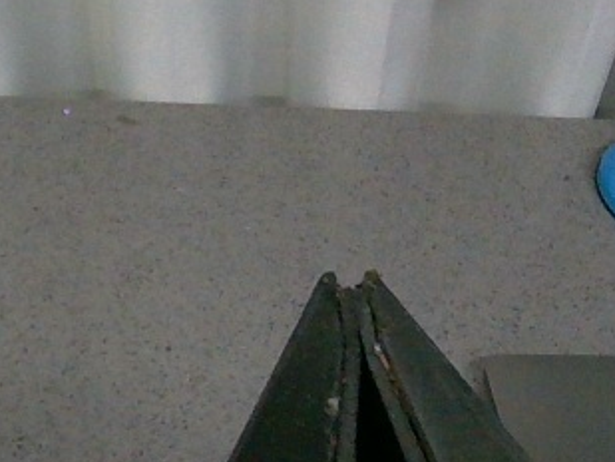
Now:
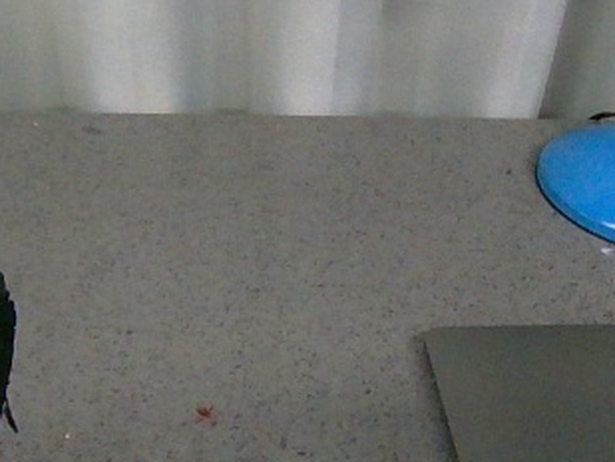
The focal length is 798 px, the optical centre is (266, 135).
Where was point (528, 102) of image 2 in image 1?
[585, 101]
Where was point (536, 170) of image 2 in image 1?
[596, 176]
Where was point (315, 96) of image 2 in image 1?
[360, 88]
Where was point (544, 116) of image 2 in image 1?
[600, 116]
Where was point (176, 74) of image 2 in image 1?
[214, 63]
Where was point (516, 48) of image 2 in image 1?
[577, 45]
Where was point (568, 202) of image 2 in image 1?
out of view
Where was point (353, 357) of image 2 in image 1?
hidden
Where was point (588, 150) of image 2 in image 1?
out of view
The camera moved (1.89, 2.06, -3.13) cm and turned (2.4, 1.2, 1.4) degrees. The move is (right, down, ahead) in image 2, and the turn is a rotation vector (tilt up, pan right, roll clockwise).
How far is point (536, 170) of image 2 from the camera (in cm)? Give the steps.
In image 1: (596, 176)
Lens distortion: small
With the camera's turn undone = (596, 176) rotated by (-2.4, -1.2, -1.4) degrees = (579, 201)
Shift in x = 579 − 536 = 43 px
Pixels from centre = 579 − 266 = 313 px
Depth = (focal length × move right − pixels from centre × move ahead) ÷ shift = (798 × 1.89 − 313 × (-3.13)) ÷ 43 = (1508.22 − (-979.69)) ÷ 43 = 2487.91 ÷ 43 = 57.9 cm
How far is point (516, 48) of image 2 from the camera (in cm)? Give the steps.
In image 1: (577, 45)
Lens distortion: small
With the camera's turn undone = (577, 45) rotated by (-2.4, -1.2, -1.4) degrees = (555, 72)
Shift in x = 555 − 516 = 39 px
Pixels from centre = 555 − 266 = 289 px
Depth = (focal length × move right − pixels from centre × move ahead) ÷ shift = (798 × 1.89 − 289 × (-3.13)) ÷ 39 = (1508.22 − (-904.57)) ÷ 39 = 2412.79 ÷ 39 = 61.9 cm
